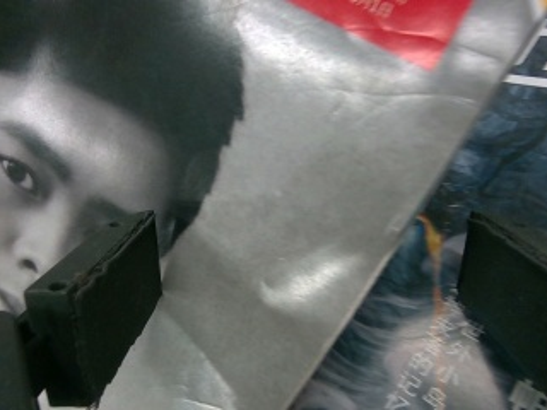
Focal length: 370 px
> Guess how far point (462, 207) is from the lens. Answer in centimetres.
About 11.2 centimetres.
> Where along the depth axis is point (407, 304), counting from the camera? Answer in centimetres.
About 10.1 centimetres.
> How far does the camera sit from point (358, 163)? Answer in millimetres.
About 127 millimetres.
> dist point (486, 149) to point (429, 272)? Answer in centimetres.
About 4.9 centimetres.
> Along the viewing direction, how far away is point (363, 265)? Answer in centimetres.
About 11.2 centimetres.
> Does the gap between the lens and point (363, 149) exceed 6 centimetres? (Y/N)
Y.
